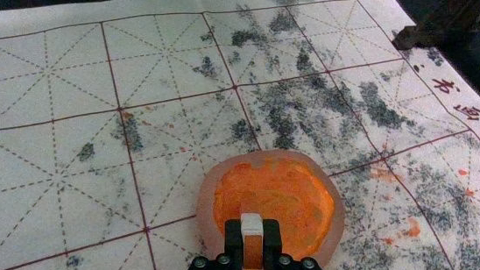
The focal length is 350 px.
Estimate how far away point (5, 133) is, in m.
0.245
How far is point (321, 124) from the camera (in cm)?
29.9
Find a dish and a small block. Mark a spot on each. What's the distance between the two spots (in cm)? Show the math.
Dish: at (212, 211), depth ≈ 22.1 cm
Small block: at (252, 227), depth ≈ 14.8 cm
Difference across the image ≈ 2.6 cm
Depth difference = 22.1 − 14.8 = 7.3 cm
Distance = √(difference across the image² + depth difference²) = √(2.6² + 7.3²) = 7.7 cm
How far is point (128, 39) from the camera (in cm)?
31.3
